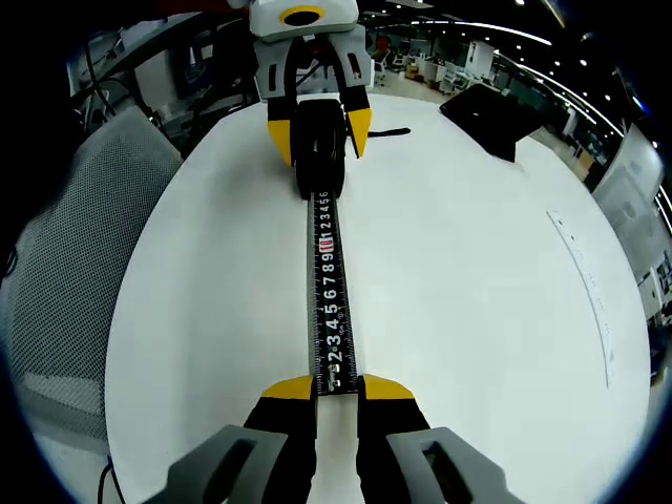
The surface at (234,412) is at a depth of 11.0 cm.
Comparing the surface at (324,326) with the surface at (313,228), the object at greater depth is the surface at (313,228).
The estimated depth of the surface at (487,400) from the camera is 11.2 cm.
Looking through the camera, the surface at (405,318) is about 14.6 cm away.
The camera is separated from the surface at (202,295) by 15.2 cm.
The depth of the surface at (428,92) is 286.6 cm.
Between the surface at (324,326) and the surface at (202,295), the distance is 10.2 cm.
